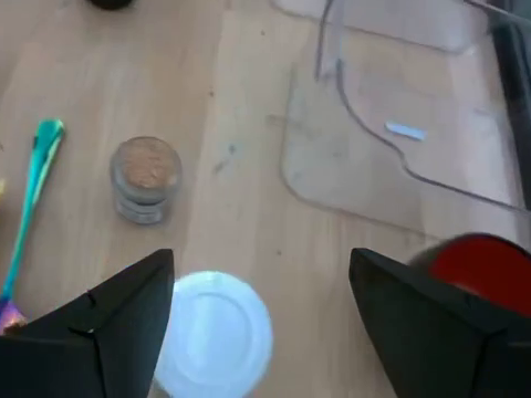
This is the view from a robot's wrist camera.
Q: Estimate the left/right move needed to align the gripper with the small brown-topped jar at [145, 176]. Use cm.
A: About 5.3 cm to the left.
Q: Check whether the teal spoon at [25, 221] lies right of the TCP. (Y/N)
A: N
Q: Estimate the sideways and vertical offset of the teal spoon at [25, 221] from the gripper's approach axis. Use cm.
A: Go 12.9 cm to the left and 3.0 cm down.
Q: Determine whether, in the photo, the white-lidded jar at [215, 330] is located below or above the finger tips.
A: The white-lidded jar at [215, 330] appears below the finger tips in the photo.
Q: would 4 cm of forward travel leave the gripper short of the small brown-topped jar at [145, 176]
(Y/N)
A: Y
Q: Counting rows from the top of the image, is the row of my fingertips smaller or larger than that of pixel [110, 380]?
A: The row number is smaller for the fingertips.
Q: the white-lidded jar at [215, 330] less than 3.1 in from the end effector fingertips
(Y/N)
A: Y
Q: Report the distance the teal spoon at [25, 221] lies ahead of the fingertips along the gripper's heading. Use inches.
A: 3.8 in along the approach axis.
